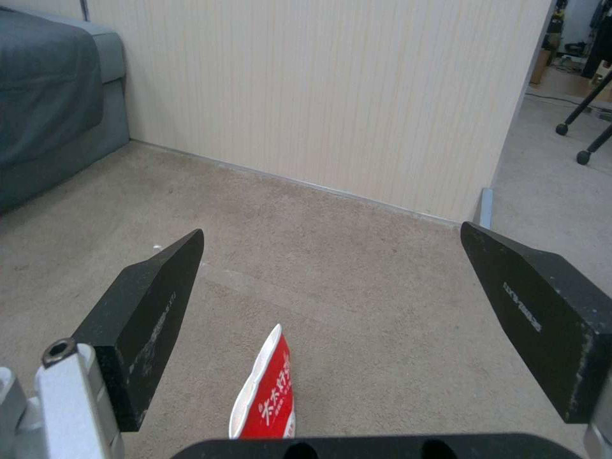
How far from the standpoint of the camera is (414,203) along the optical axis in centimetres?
96.8

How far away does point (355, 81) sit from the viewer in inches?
34.02

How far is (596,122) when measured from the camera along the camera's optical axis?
2.140 m

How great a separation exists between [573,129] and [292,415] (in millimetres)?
2373

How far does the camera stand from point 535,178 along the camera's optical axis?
1303mm

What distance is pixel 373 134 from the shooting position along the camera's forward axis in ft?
3.000

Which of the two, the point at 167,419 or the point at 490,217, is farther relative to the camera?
the point at 490,217

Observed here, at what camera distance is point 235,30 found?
88.0 cm

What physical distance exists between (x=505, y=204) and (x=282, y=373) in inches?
39.44

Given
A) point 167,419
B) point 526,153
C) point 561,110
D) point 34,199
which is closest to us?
point 167,419

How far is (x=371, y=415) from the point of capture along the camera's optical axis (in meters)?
0.509

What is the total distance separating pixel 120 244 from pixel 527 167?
1581 millimetres

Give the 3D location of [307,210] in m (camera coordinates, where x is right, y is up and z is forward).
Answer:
(0.001, 0.043, 0.928)

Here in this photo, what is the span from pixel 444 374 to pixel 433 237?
1.276 feet

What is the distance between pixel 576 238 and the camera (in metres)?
0.996

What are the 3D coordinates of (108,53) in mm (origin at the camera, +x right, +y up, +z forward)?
(-614, 407, 952)

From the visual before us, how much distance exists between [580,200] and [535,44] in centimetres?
72.7

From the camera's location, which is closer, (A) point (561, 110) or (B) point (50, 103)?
(B) point (50, 103)

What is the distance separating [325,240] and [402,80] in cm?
38.6

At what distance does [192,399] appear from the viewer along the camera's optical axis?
19.36 inches

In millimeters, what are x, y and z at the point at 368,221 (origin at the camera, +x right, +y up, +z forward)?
(180, 17, 920)

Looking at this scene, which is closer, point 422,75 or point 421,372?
point 421,372

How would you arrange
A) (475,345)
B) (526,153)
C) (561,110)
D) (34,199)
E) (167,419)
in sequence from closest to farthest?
(167,419) → (475,345) → (34,199) → (526,153) → (561,110)
